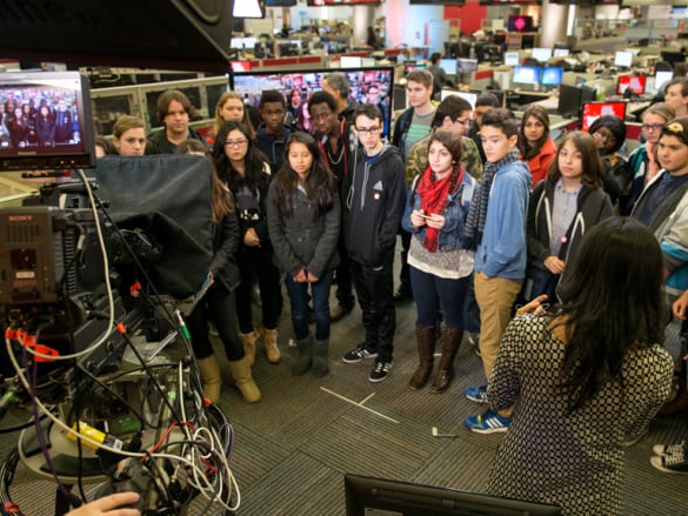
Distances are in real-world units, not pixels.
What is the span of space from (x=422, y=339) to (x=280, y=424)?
0.84m

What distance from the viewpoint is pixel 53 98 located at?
1.18m

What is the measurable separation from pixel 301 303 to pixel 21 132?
2049 millimetres

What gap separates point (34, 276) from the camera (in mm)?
1095

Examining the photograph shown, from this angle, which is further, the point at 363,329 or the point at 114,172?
the point at 363,329

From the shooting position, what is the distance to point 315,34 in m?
14.6

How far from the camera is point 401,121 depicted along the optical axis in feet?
13.3

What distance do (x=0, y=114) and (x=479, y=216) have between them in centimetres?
196

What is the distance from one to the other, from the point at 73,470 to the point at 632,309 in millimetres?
1259

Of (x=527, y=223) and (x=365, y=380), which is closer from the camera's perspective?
(x=527, y=223)

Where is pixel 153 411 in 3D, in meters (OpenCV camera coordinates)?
(-0.45, 0.37, 1.40)

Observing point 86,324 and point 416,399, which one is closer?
point 86,324

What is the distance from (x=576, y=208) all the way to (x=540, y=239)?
0.79ft

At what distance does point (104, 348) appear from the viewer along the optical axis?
3.99 ft

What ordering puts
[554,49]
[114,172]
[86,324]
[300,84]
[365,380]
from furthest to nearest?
[554,49], [300,84], [365,380], [114,172], [86,324]

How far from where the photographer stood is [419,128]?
3.87 meters

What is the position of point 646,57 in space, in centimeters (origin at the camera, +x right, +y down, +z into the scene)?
(550, -366, 1016)

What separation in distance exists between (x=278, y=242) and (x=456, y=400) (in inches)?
48.7

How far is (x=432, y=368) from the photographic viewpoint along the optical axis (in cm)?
314

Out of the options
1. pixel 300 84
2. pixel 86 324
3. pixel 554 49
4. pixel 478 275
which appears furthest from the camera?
pixel 554 49

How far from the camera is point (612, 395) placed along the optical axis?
1307 mm

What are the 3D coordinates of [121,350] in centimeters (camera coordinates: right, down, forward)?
(-48, 20, 129)

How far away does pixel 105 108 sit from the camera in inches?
165
